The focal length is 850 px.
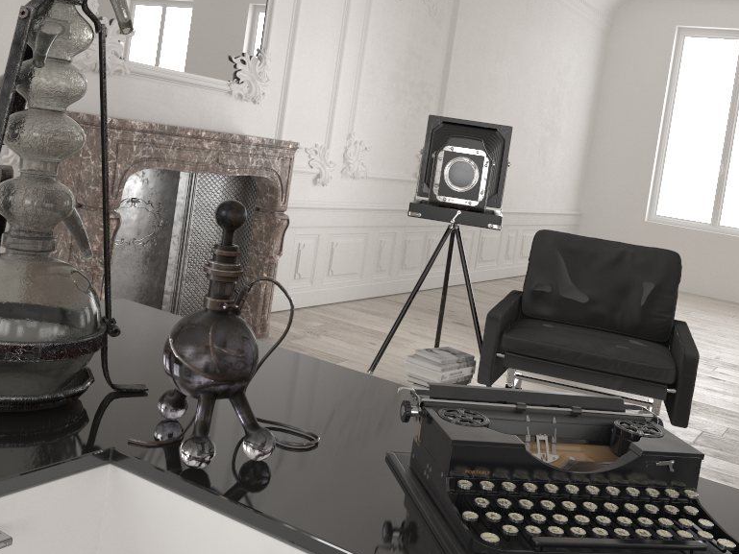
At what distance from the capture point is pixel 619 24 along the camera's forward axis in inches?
442

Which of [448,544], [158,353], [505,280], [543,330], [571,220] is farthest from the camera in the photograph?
[571,220]

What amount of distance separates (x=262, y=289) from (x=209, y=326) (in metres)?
4.30

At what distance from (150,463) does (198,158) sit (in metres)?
3.69

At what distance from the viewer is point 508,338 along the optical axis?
13.2 ft

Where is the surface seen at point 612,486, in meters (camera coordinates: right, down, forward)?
(0.29, 0.25, 1.03)

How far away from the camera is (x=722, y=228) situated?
10839mm

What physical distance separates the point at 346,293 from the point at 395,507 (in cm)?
594

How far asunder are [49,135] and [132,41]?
3.79 m

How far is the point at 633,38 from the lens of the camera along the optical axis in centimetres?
1113

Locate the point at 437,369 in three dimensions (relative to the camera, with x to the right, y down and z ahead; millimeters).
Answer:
(313, 418, 3941)

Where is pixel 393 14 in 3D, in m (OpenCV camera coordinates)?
(0.19, -2.12, 6.72)

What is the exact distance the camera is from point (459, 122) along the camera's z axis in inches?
196

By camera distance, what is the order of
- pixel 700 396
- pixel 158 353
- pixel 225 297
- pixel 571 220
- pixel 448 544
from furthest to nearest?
1. pixel 571 220
2. pixel 700 396
3. pixel 158 353
4. pixel 225 297
5. pixel 448 544

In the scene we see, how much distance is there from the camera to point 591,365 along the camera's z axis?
391 centimetres

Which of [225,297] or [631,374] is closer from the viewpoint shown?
[225,297]

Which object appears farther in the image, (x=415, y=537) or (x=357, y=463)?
(x=357, y=463)

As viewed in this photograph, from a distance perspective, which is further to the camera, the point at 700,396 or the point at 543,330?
the point at 700,396

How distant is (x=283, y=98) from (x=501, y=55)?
11.7 ft

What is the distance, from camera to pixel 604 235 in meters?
11.5

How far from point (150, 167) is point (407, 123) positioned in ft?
11.1

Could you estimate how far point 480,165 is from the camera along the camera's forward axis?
4.55m

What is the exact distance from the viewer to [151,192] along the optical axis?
5.10 meters
